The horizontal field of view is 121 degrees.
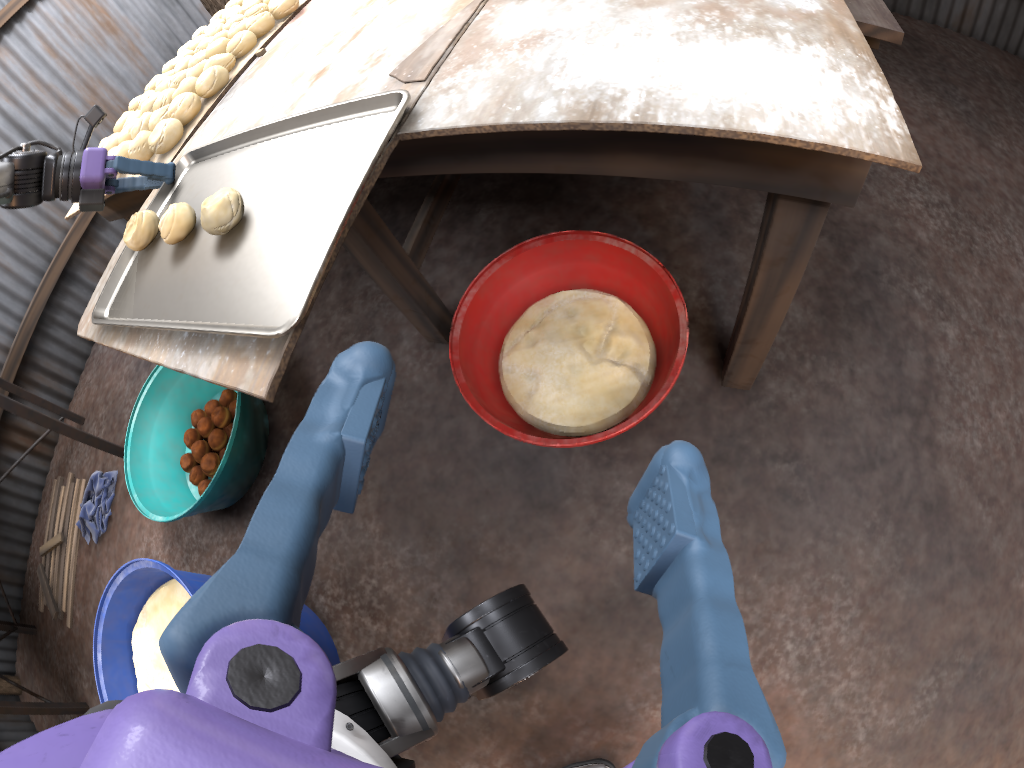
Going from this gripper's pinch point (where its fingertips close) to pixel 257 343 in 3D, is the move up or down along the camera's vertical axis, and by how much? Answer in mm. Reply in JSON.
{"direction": "up", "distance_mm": 46}

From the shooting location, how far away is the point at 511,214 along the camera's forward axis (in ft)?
4.162

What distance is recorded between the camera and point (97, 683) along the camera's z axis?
2.019 feet

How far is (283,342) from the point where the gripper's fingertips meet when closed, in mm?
260

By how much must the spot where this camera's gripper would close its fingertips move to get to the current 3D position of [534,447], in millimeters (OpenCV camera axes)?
(45, 117, 870)

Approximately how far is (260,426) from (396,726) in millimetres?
942

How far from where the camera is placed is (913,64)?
1143mm

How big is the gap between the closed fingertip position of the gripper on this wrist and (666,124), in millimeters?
298

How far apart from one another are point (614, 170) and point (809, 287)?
2.519 ft

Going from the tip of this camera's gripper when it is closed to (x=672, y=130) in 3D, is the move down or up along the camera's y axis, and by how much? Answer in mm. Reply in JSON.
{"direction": "up", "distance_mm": 206}

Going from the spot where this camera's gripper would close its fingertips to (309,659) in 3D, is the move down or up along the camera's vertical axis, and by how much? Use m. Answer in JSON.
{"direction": "down", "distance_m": 0.018}

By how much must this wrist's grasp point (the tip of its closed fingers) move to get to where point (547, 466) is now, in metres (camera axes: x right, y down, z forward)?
(0.070, 0.153, 0.847)

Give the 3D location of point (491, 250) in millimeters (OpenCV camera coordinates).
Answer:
(-54, -349, 1236)

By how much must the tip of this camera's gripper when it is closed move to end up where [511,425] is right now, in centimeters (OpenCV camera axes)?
(-0.3, 6.2, 77.2)

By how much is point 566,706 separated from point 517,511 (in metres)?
0.411

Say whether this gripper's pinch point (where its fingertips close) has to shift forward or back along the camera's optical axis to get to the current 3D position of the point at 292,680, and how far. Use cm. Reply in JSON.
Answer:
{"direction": "back", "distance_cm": 8.9}

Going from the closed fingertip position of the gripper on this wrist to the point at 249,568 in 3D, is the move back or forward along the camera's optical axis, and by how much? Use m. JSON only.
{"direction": "back", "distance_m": 0.075}

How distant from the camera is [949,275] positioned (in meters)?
0.865

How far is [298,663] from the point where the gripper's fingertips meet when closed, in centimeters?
9.3

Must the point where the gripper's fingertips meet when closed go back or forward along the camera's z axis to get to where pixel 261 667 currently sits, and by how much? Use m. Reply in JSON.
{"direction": "back", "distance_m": 0.089}
